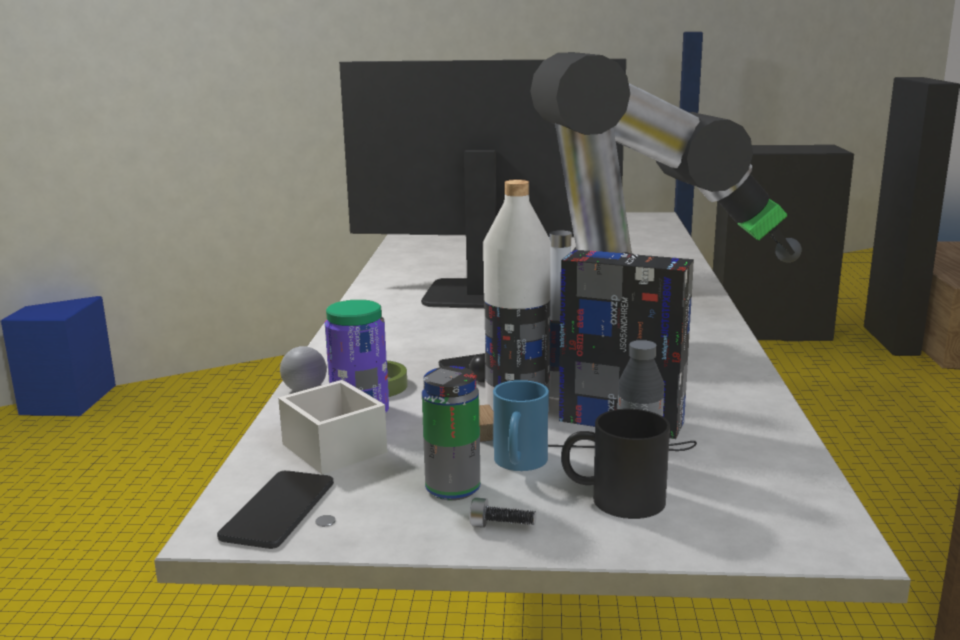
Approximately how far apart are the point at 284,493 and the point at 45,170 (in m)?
2.690

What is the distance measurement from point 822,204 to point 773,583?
3.148 meters

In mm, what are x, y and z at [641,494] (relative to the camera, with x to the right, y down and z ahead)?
(172, 185, 976)

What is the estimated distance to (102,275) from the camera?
344.8 cm

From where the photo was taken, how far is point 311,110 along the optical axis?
143.58 inches

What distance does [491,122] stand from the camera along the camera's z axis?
166.3 centimetres

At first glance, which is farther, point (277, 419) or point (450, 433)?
point (277, 419)

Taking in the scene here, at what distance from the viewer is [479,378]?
1338 millimetres

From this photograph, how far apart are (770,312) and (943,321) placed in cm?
65.7

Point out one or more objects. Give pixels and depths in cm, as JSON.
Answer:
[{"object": "box", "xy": [615, 318], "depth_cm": 114.7}, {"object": "bottle", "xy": [517, 294], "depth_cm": 117.8}]

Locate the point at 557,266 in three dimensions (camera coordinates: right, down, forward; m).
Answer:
(0.106, -0.073, 1.251)

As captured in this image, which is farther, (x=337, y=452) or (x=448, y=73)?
(x=448, y=73)

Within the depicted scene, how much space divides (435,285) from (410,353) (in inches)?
13.96

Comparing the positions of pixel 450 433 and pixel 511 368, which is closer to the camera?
pixel 450 433

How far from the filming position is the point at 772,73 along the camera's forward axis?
470.9 centimetres

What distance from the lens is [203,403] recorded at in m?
3.401

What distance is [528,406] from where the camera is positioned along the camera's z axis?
3.497 ft

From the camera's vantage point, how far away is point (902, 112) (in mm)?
3655
